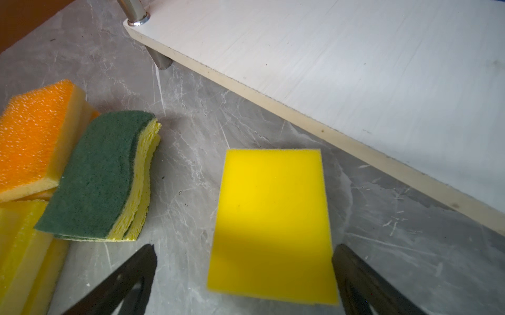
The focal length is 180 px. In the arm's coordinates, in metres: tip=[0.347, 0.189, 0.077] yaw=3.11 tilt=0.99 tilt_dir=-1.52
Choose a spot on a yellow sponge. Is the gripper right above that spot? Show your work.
Yellow sponge: pixel (273, 218)
Going straight down, the gripper lands at: (247, 254)
Gap right in the image ≈ 0.017 m
Gap up in the image ≈ 0.018 m
Image right, in the arm's axes = (cos(yaw), sin(yaw)) = (cos(3.11), sin(3.11)) = (-1.000, 0.032)
Image up, in the arm's axes = (-sin(yaw), cos(yaw)) = (-0.032, -1.000)
Move = gap right × image right + gap up × image up = 0.017 × (-1.000, 0.032) + 0.018 × (-0.032, -1.000) = (-0.018, -0.017) m
New position = tip + move = (0.347, 0.189) + (-0.018, -0.017) = (0.329, 0.172) m
Distance to move = √((-0.018)² + (-0.017)²) = 0.025 m
Lined up (within 0.02 m)? 0.025 ≥ 0.02, so no
